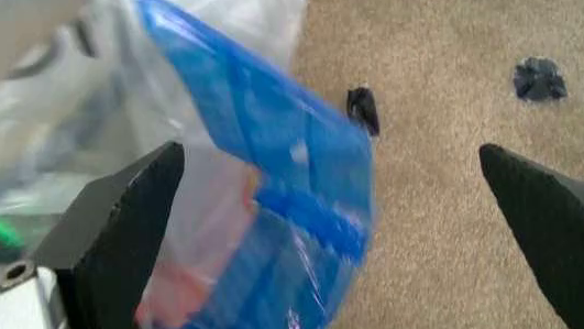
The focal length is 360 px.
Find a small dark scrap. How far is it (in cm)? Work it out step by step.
Pixel: (540, 83)
Opposite edges: (514, 79), (562, 79)
Size in pixels = 562 - 514 = 48 px
Physical size: about 5.6 cm
Distance = focal length * physical size / size in pixels = 360 * 5.6 / 48 = 42.0 cm
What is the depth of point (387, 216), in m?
0.380
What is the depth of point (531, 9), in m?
0.482
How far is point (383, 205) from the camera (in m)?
0.387
